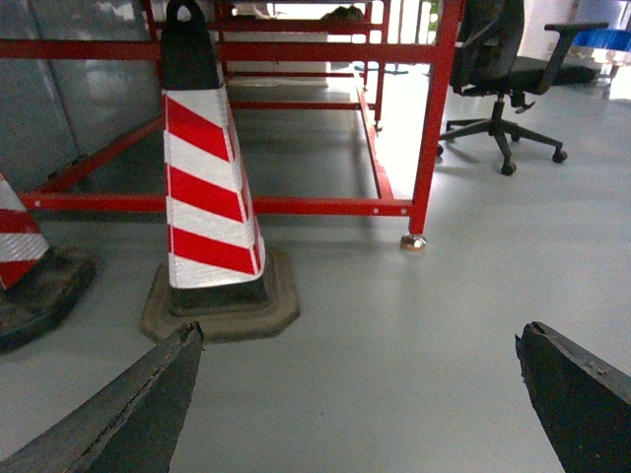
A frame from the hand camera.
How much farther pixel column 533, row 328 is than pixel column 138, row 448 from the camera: 0.8 in.
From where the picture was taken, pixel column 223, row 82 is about 30.9 in away.
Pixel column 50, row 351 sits 33.7 in from the camera.
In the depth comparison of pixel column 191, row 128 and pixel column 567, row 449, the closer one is pixel column 567, row 449.
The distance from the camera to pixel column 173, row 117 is 29.3 in.
